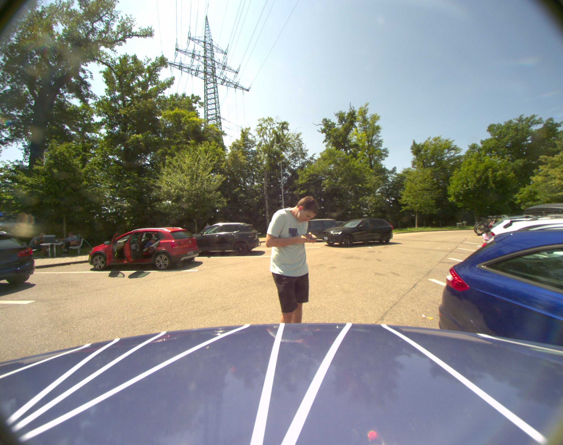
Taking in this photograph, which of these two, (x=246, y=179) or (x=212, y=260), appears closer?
(x=212, y=260)

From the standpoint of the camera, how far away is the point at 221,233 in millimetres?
9653

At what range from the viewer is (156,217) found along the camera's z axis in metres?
20.3

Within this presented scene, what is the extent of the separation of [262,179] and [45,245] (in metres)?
22.9

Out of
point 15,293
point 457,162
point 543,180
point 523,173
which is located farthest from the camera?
point 523,173

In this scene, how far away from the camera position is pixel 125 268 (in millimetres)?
6361

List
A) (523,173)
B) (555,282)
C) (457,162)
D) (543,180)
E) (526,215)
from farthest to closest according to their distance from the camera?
(523,173) → (457,162) → (543,180) → (526,215) → (555,282)

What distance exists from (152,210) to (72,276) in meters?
14.9

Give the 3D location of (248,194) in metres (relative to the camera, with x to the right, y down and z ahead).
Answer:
(-4.12, -3.64, 23.95)

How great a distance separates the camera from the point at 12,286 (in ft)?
18.2

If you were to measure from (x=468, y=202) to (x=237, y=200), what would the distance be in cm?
2918

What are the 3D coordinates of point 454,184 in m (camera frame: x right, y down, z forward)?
(23.65, -5.57, 27.24)

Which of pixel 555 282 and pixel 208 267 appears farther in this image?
pixel 208 267

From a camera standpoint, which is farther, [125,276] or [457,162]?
[457,162]

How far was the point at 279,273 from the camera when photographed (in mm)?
2071

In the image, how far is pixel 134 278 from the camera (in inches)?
255

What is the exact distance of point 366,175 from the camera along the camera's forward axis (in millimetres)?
29303

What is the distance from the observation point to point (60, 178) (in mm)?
12098

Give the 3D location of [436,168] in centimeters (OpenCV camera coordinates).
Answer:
(2917, -1058, 3761)

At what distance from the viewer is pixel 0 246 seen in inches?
217

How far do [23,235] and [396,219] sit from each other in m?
45.1

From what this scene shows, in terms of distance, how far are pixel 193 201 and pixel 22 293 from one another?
11952 millimetres

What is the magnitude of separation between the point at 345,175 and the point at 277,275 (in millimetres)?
31556
